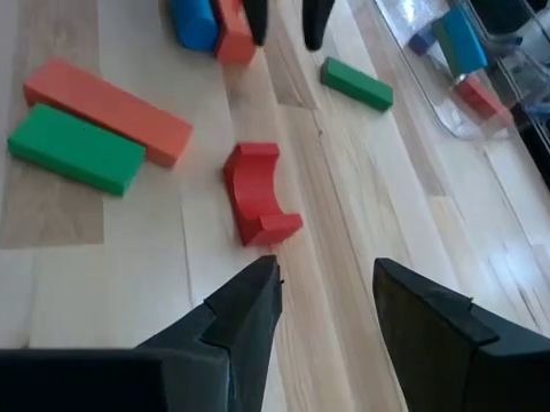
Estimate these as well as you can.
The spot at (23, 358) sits 0.04 metres from the camera.
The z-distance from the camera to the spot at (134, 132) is 0.22 metres.
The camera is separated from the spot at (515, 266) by 0.34 metres.
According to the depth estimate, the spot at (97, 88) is 0.23 metres from the camera.
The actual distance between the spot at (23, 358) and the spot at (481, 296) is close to 0.34 metres.
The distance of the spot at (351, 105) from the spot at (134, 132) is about 0.20 metres.
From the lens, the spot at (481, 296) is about 0.30 metres away.
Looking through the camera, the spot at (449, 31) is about 0.43 metres away.
